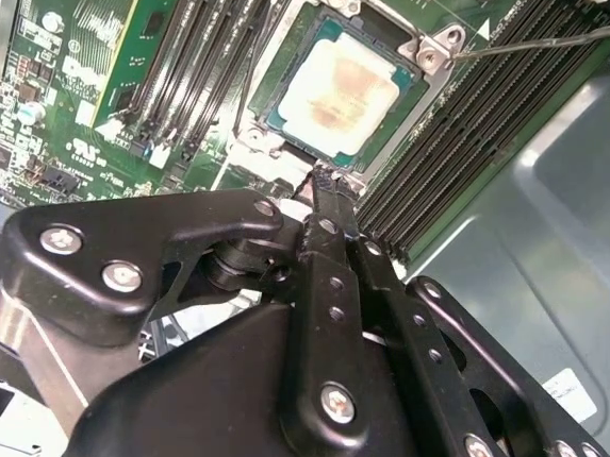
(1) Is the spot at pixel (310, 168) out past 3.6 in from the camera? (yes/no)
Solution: Yes.
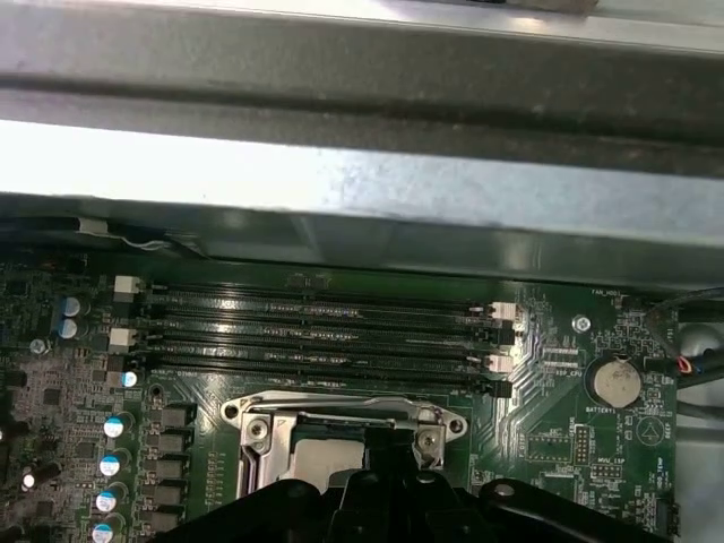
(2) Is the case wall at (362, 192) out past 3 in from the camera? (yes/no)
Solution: No.
